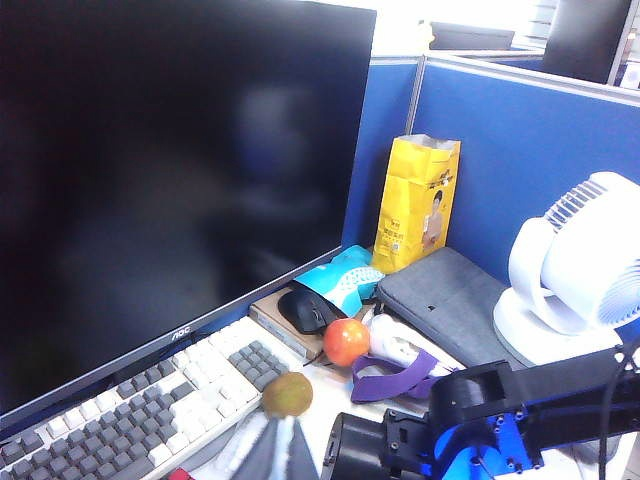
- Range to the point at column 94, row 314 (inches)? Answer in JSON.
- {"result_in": 16.6}
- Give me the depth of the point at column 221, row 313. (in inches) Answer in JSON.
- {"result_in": 22.5}
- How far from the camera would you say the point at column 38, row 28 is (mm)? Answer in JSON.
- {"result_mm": 296}
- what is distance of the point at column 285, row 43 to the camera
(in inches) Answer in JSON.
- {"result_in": 18.6}
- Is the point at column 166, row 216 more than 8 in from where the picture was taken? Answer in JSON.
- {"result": true}
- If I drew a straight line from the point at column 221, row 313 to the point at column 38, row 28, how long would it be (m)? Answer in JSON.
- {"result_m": 0.363}
